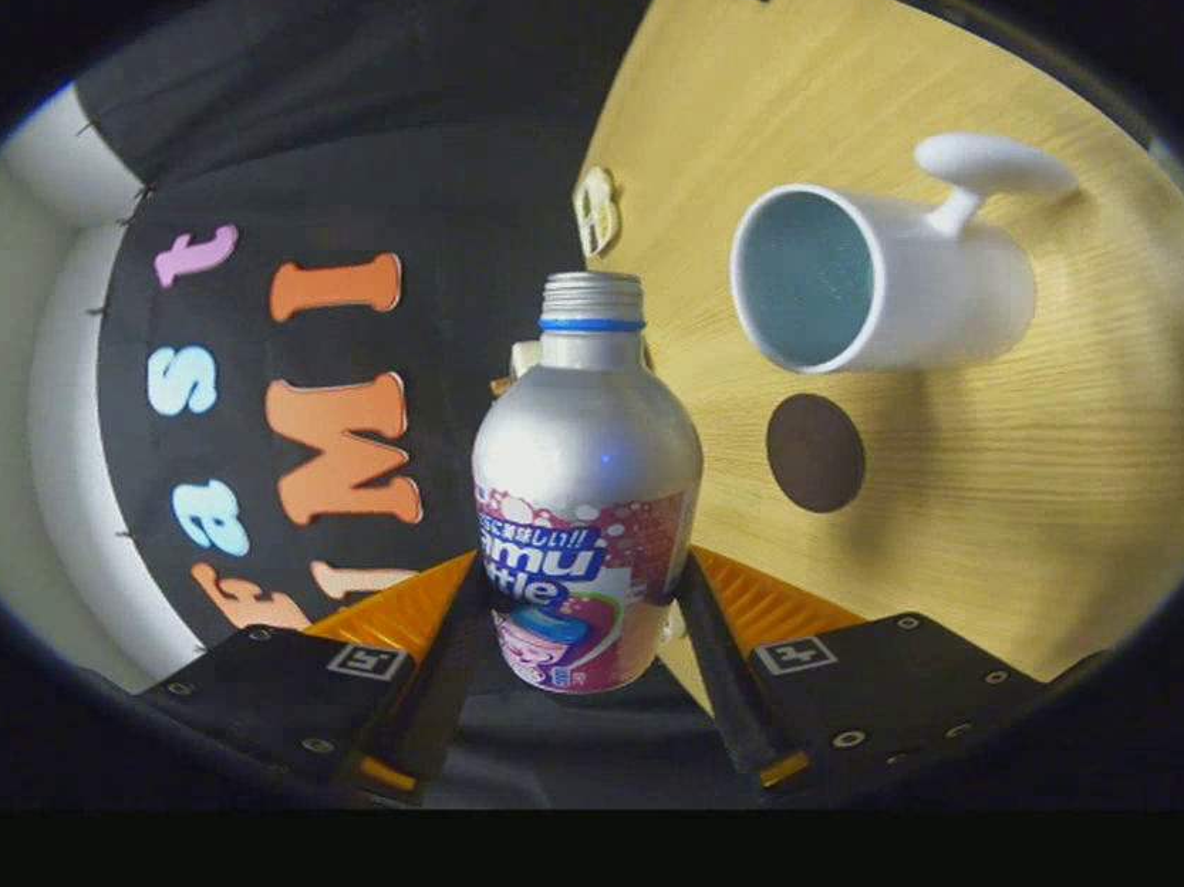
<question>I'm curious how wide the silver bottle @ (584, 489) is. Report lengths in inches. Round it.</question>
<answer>2 in</answer>
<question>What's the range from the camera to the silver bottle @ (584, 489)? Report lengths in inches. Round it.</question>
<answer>4 in</answer>
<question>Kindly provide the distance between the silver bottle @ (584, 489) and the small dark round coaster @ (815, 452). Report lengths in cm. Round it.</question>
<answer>20 cm</answer>
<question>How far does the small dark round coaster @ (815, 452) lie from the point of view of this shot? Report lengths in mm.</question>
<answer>246 mm</answer>
